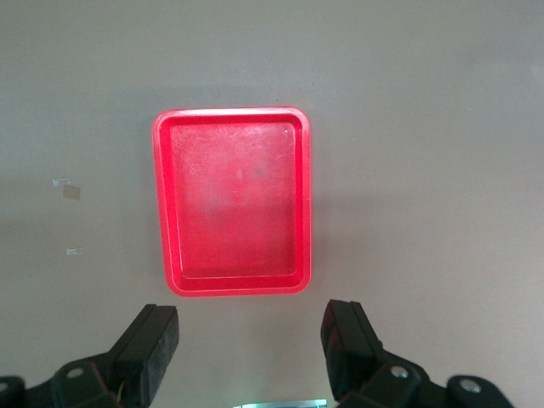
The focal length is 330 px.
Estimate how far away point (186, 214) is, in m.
0.600
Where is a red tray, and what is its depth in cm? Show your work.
Pixel: (231, 112)
Endpoints: (230, 109), (236, 295)
Span in the image = √((236 - 230)² + (295 - 109)²) = 186 px
Real span ≈ 33.2 cm
Depth = focal length × real span / span in the image = 330 × 33.2 / 186 = 58.9 cm
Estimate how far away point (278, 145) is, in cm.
58.2
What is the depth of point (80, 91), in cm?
55.9
